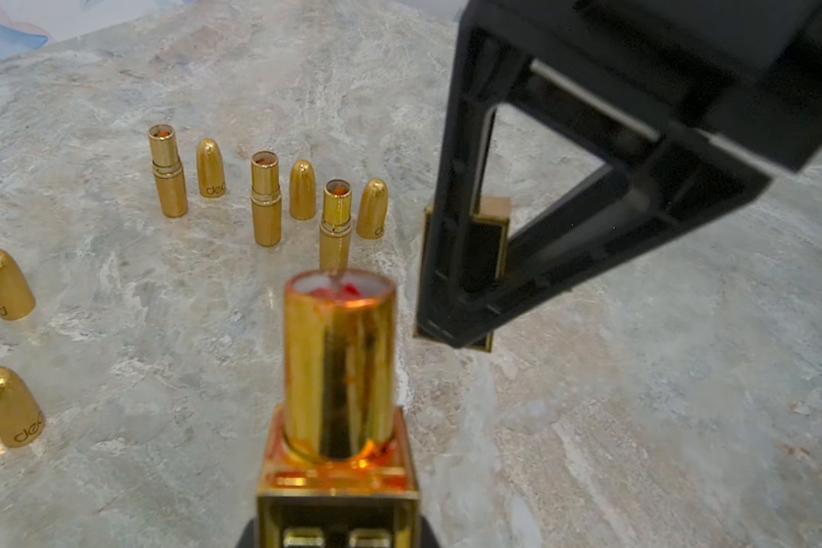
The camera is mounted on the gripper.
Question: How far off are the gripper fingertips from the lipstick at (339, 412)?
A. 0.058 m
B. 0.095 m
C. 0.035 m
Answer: C

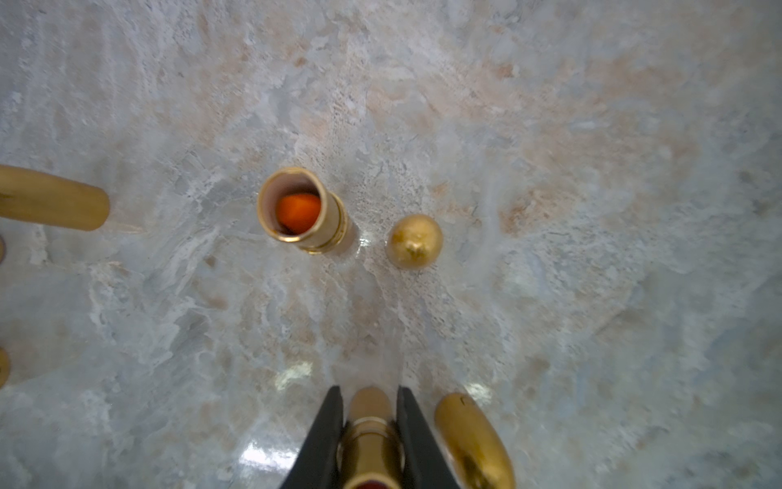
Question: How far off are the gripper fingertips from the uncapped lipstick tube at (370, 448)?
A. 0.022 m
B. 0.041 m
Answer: A

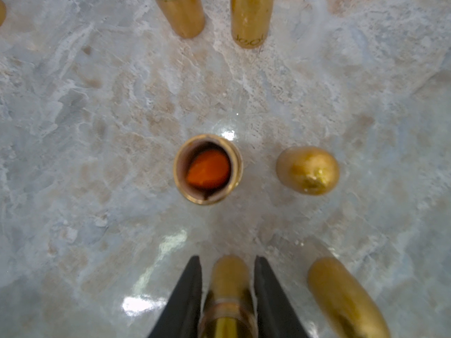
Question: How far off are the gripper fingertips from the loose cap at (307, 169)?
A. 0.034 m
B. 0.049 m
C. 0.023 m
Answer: B

